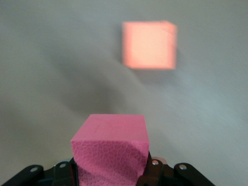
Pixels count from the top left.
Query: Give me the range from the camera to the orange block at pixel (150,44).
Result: ~0.208 metres
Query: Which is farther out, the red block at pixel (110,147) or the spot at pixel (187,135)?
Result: the spot at pixel (187,135)
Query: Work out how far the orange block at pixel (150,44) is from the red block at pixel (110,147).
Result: ~0.151 metres
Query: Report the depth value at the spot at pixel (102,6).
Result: ~0.264 metres
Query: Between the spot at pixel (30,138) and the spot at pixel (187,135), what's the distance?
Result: ~0.313 metres
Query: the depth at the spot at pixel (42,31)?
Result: ~0.281 metres
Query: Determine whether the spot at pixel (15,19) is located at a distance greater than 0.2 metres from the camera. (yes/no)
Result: yes
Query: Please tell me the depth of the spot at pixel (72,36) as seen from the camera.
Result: ~0.276 metres
